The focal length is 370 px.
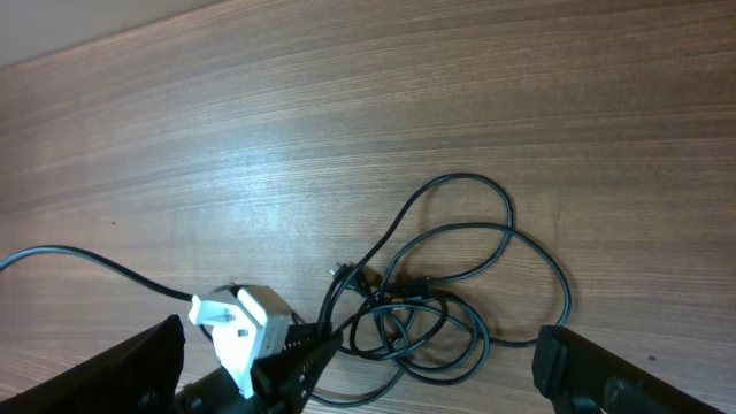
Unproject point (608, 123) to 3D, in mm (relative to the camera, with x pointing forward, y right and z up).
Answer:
(345, 228, 77)

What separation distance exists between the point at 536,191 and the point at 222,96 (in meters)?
0.408

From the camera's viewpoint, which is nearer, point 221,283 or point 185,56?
point 221,283

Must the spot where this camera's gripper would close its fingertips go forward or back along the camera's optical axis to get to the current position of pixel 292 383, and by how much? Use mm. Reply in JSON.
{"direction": "forward", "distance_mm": 203}

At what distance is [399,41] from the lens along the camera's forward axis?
1.375 feet

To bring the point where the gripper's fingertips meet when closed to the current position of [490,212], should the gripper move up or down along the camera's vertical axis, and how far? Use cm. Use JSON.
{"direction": "up", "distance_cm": 2.9}

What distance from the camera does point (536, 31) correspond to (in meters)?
0.370

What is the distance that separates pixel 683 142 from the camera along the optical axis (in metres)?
0.325

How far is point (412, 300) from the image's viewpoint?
15.24 inches

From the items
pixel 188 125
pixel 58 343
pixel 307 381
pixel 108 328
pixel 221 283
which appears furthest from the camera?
pixel 58 343

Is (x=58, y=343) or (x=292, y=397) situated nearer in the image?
(x=292, y=397)

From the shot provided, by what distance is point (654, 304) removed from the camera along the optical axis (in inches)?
12.82

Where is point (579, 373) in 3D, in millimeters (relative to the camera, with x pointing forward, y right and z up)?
(79, 46, -36)

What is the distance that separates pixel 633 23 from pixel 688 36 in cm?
4.5

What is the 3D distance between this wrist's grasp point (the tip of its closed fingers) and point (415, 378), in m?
0.339

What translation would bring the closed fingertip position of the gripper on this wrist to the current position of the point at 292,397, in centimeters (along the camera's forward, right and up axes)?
(20.9, -5.8, -12.2)

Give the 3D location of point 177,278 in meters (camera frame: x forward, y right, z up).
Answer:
(0.513, -0.258, -0.101)

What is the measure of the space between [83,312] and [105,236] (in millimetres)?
126

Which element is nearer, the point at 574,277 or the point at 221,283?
the point at 574,277

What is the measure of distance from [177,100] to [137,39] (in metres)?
0.135

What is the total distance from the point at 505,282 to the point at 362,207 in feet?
0.555

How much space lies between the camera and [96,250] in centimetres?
57.2

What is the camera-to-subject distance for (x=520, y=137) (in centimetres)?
37.1

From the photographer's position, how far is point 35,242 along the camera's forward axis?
625mm

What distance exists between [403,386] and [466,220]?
0.191m

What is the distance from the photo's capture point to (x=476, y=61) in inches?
15.32

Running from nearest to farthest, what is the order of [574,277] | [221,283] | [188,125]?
[574,277] < [221,283] < [188,125]
